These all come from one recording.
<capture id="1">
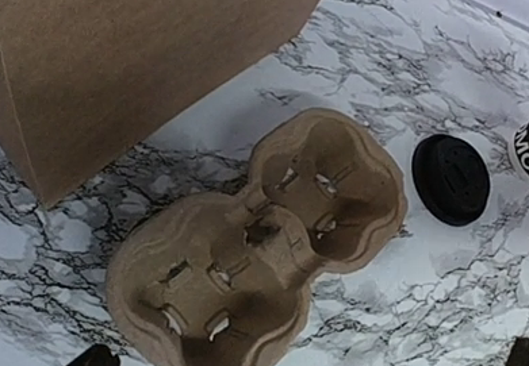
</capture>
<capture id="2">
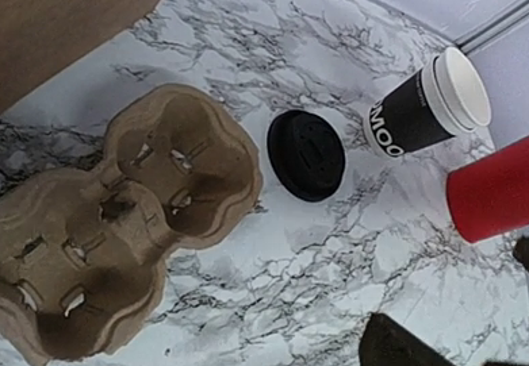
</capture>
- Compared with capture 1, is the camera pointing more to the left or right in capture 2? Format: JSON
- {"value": "right"}
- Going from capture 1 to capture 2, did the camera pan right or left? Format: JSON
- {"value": "right"}
